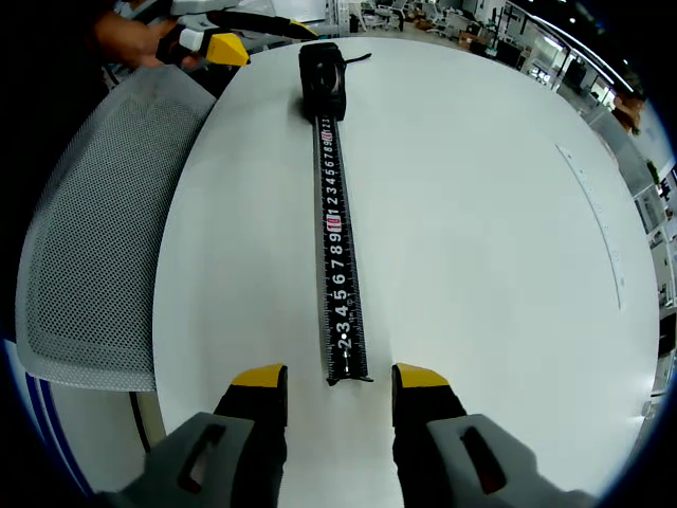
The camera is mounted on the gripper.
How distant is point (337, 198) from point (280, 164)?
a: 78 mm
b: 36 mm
a: 78 mm
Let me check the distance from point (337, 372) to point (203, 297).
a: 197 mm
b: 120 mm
b: 120 mm
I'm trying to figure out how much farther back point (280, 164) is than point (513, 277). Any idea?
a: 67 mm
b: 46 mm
b: 46 mm
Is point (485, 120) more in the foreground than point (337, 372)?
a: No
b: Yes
a: No
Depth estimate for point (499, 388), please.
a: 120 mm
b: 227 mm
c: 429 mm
a: 120 mm
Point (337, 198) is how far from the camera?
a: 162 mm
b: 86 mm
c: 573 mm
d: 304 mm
a: 162 mm
